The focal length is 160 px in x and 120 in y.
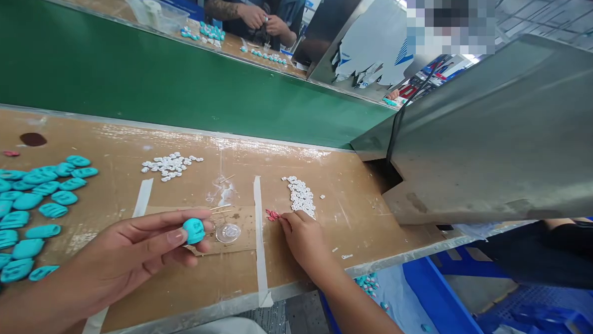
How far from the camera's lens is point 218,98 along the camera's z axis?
3.632 feet

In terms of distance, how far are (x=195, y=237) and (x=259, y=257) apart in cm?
18.1

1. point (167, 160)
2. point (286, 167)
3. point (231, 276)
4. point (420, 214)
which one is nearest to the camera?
point (231, 276)

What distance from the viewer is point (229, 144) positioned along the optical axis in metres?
0.37

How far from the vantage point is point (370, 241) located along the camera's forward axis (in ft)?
1.33

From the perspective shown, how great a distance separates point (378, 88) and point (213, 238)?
138.9 cm

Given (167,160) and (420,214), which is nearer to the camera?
(167,160)

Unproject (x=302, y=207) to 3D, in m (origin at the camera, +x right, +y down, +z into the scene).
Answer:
(0.012, 0.120, 0.357)

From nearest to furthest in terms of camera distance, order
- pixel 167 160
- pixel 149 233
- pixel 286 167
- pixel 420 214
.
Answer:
pixel 149 233
pixel 167 160
pixel 286 167
pixel 420 214

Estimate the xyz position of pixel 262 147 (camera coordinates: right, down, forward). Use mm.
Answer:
(-93, -68, 420)

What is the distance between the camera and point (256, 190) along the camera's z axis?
0.33m

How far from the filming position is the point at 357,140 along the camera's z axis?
2.143 feet

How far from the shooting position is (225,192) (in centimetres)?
29.3

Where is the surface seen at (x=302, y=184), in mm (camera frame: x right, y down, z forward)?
(12, 59, 397)

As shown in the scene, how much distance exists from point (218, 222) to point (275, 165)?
8.53 inches

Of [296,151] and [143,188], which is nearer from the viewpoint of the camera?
[143,188]

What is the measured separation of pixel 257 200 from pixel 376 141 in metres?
0.47

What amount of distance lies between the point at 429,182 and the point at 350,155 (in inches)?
9.05

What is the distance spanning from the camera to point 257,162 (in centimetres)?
37.8

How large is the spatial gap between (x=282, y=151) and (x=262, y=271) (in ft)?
1.15

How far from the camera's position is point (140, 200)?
8.35 inches

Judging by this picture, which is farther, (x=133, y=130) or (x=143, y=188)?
(x=133, y=130)

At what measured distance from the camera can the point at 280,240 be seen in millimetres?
286
